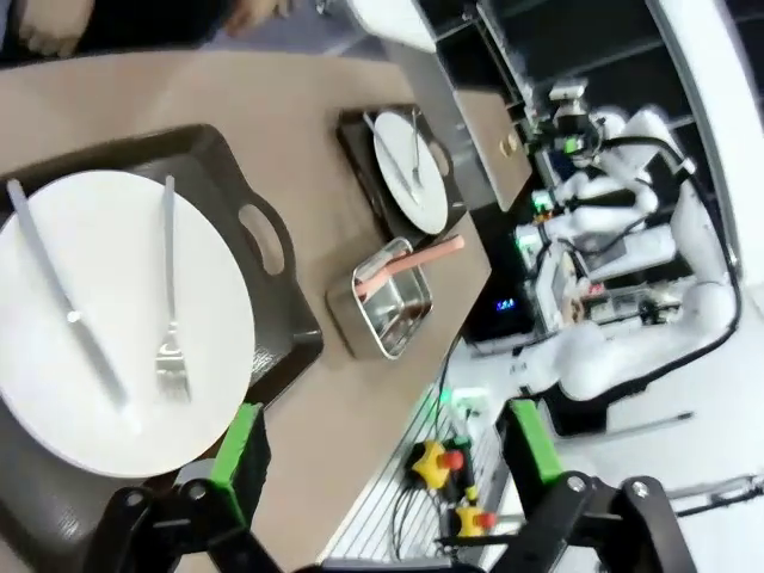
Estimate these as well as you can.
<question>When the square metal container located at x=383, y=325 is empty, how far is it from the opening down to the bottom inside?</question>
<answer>5.3 centimeters</answer>
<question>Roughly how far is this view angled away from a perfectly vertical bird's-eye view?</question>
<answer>58 degrees</answer>
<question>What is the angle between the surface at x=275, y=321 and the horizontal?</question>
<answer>2 degrees</answer>
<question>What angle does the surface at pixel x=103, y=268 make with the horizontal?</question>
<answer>3 degrees</answer>
